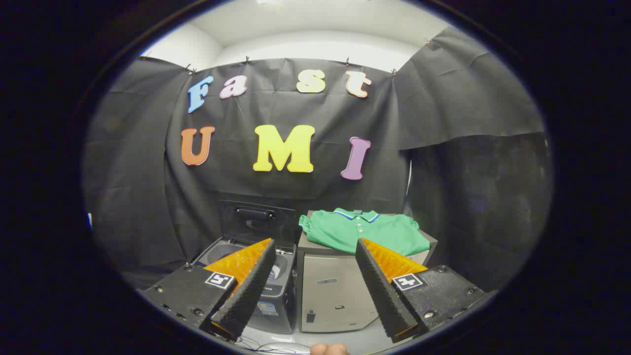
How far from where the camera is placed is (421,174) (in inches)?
32.63

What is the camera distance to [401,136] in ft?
3.107

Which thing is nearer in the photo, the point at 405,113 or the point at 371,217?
the point at 371,217

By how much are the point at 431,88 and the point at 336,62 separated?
0.748 metres

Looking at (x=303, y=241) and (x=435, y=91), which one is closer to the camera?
(x=303, y=241)

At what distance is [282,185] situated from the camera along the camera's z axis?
958 millimetres

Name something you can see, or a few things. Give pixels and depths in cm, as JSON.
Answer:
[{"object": "grey cabinet", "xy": [335, 291], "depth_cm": 40.9}]

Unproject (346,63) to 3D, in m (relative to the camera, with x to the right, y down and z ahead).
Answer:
(0.205, -1.037, 0.900)

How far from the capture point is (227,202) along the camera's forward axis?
63.3 centimetres

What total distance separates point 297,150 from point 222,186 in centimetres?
58.3

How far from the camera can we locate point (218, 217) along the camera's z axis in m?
0.942

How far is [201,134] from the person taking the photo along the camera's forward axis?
87.2cm

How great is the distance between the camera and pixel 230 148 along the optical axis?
0.905m

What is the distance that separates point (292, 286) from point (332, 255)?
0.284 metres

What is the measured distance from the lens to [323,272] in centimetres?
39.8

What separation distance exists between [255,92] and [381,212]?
4.234ft

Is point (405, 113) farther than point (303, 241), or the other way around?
point (405, 113)

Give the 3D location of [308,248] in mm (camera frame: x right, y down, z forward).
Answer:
(-32, 214, 392)
